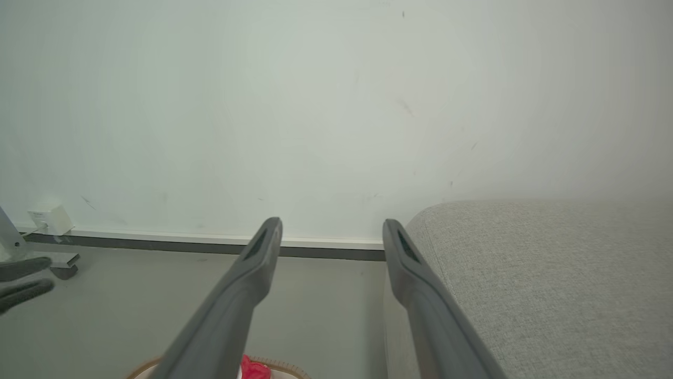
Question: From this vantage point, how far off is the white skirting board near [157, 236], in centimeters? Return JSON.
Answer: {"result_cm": 77.9}

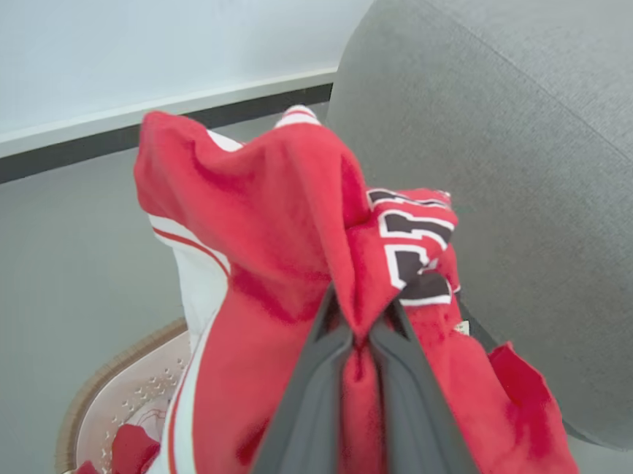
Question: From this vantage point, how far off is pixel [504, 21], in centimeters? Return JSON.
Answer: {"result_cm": 31.9}

